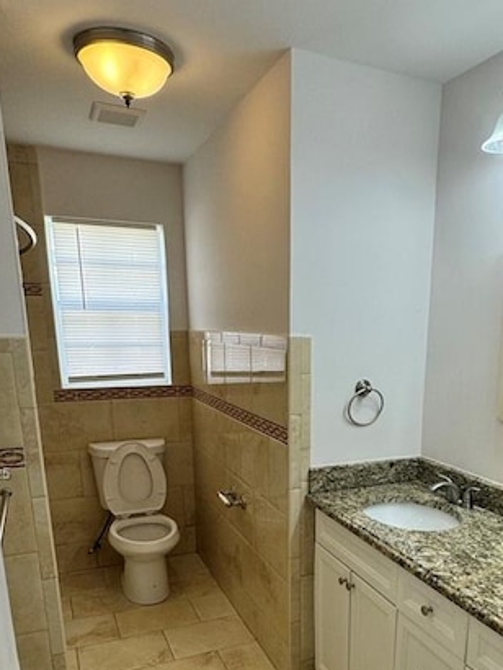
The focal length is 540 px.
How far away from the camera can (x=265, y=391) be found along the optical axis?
7.61ft

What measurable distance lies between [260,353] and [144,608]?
1621 mm

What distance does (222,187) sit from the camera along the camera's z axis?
2842mm

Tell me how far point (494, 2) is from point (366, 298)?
93 cm

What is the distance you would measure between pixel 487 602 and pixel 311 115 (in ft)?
5.68

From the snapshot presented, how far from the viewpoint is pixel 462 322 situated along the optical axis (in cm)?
209

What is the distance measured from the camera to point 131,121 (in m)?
2.87

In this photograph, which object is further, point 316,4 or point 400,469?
point 400,469

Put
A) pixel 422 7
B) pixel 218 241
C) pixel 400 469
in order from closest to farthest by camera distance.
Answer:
pixel 422 7 → pixel 400 469 → pixel 218 241

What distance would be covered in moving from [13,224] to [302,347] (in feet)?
3.33

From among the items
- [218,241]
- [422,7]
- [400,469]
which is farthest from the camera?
[218,241]

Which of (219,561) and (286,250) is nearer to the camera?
(286,250)

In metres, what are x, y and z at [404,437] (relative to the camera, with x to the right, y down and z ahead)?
(0.67, 0.45, 2.24)

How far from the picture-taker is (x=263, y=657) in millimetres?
2287

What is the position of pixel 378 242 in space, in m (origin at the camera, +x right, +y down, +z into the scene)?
(0.51, -0.33, 2.22)

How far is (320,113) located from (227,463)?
1.62 metres

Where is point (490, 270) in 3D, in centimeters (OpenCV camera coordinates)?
(87, -21, 198)

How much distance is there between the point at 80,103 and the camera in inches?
107

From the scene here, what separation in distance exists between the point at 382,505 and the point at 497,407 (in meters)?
0.57

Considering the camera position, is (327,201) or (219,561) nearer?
(327,201)

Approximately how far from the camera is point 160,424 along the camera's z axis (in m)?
3.53

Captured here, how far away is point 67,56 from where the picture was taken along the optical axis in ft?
7.59

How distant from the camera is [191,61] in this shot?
2.29m
